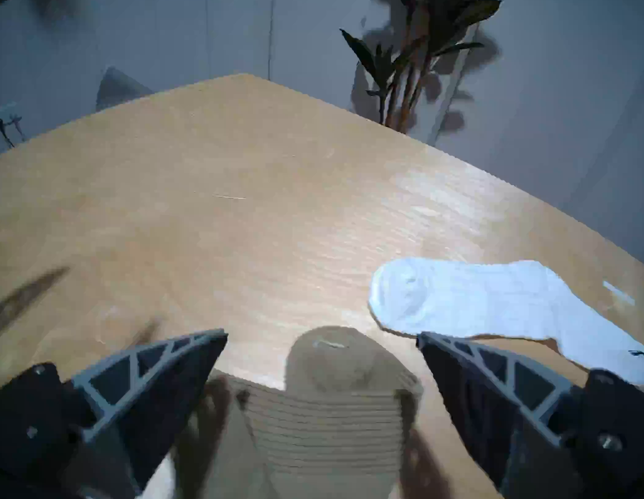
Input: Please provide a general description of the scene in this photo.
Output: A light wooden table is seen from just behind the two dark fingers of a gripper. A white sock lies on the right side of the table, and a brownish-olive ribbed sock lies between the fingers. A leafy plant stands beyond the table in front of a pale wall.
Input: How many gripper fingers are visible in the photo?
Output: Two gripper fingers
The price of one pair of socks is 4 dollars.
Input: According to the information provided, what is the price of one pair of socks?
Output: 4 dollars
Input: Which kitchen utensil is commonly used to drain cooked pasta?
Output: A colander
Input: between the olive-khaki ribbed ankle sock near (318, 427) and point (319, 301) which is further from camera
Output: point (319, 301)
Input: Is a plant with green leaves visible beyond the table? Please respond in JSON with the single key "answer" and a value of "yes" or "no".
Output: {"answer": "yes"}
